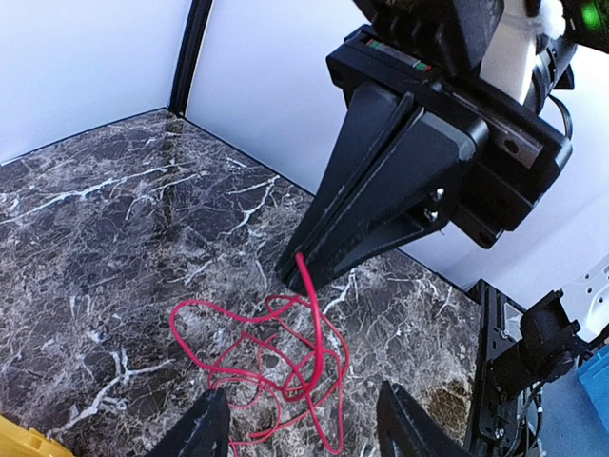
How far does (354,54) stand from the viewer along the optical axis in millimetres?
115

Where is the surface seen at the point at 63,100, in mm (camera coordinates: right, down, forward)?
(-385, -213, 414)

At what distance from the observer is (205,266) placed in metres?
0.36

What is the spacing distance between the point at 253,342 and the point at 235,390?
0.183ft

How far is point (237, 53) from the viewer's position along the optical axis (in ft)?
1.85

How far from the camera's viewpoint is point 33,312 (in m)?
0.23

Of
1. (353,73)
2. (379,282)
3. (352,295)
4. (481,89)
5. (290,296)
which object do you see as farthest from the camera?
(379,282)

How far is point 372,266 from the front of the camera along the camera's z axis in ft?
1.50

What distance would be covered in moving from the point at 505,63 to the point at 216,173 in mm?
451

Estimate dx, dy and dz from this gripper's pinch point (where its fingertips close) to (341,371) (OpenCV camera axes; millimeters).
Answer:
(43, 92, 220)

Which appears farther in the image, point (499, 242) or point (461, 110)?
point (499, 242)

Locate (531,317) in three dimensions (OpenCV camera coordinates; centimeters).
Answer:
(27.4, 10.2, 30.4)

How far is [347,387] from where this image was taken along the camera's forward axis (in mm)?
301

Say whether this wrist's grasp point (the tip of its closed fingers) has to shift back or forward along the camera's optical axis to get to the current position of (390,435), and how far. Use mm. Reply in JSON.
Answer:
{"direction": "back", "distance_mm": 25}

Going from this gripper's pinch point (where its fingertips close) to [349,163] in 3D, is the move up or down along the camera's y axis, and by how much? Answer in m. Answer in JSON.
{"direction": "up", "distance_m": 0.077}

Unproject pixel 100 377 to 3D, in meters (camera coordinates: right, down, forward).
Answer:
(-0.167, 0.125, 0.223)

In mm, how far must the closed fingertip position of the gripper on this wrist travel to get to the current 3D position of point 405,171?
79

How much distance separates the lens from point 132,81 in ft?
1.73

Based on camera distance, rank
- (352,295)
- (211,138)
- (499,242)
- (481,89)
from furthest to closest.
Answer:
1. (211,138)
2. (499,242)
3. (352,295)
4. (481,89)

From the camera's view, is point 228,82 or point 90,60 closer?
point 90,60

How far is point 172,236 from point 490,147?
0.35 m

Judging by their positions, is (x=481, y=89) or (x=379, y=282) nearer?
(x=481, y=89)

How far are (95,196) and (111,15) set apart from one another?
31.1 cm

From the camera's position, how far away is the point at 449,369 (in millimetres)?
356

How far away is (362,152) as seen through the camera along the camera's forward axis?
4.23 inches

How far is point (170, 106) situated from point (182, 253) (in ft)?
1.48

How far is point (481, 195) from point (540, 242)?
48.2 cm
